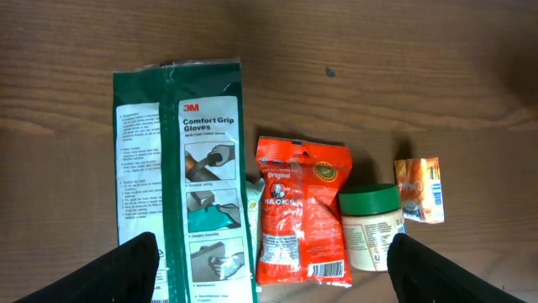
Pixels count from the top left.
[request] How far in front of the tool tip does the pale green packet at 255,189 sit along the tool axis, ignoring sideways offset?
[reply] Looks like 17.3cm.
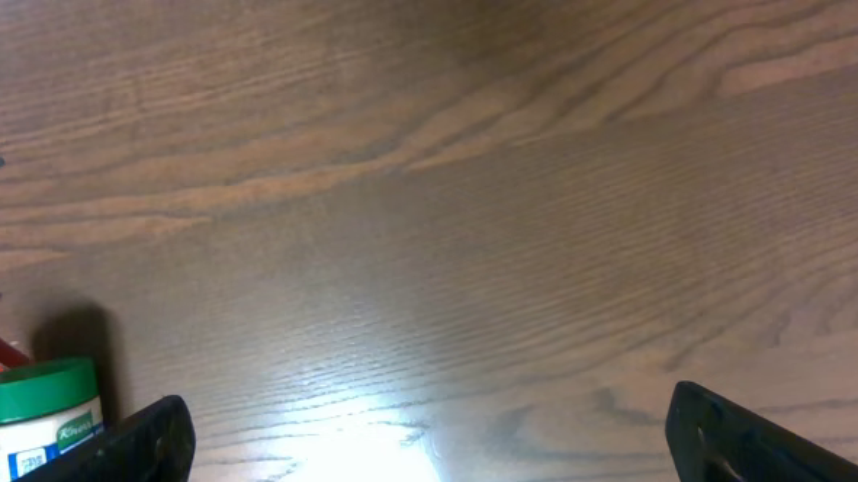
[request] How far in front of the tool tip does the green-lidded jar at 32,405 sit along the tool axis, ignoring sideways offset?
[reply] Looks like 14.1cm.
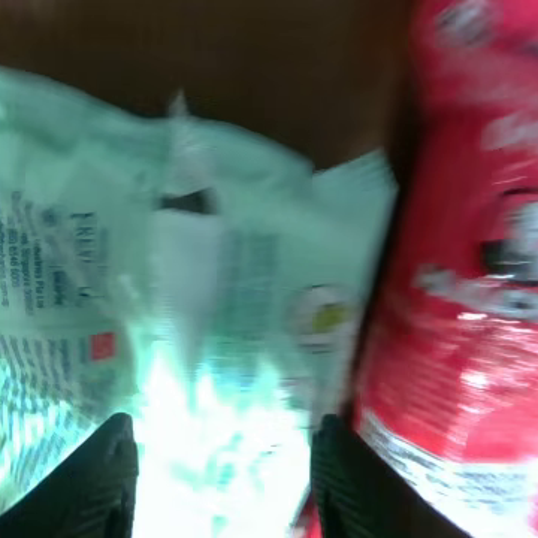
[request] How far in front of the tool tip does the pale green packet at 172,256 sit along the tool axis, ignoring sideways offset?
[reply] Looks like 1.0cm.
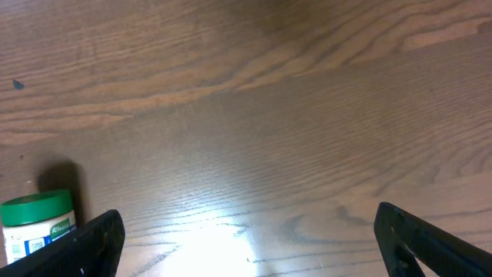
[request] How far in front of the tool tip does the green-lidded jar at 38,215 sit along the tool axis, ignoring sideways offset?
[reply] Looks like 14.1cm.
